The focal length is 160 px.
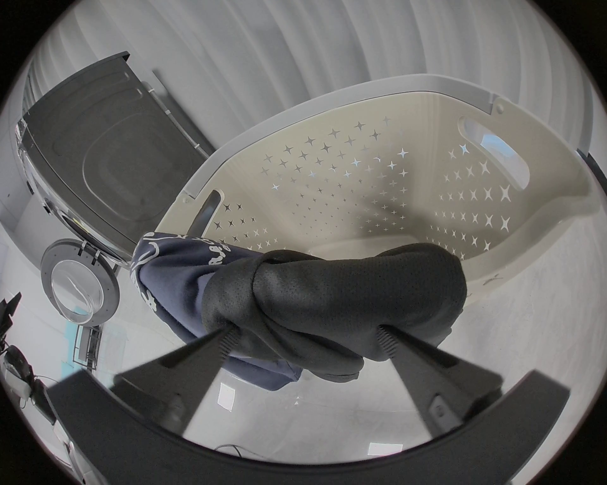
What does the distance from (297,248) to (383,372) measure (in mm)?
356

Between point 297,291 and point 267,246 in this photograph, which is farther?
point 267,246

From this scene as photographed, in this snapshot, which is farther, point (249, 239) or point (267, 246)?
point (267, 246)

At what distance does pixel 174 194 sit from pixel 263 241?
305mm

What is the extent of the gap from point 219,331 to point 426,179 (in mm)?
338

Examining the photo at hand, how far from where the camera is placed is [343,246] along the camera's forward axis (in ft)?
1.463

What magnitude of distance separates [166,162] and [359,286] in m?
0.546

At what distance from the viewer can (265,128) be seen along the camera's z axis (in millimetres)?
224

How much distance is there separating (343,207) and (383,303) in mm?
298

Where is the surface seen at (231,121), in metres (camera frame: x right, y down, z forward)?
(-0.293, -0.483, 0.536)

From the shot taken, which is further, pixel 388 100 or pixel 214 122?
pixel 214 122

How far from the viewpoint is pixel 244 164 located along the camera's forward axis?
26.8 cm

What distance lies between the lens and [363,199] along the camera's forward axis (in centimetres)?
32.1

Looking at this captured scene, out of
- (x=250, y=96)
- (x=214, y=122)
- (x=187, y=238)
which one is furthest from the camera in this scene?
(x=214, y=122)

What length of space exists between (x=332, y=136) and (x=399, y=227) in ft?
0.890

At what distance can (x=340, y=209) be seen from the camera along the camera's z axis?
0.355m

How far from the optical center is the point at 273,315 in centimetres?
8.0

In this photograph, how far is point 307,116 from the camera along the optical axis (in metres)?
0.204

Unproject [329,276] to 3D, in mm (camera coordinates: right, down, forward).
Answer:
(12, 17, 78)

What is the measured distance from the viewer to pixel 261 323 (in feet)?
0.261

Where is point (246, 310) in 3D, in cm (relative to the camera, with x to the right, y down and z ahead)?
(-3.0, 3.6, 7.8)

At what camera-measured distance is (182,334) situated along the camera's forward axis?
116 mm

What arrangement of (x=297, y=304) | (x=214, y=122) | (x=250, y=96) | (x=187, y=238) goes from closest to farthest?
(x=297, y=304)
(x=187, y=238)
(x=250, y=96)
(x=214, y=122)
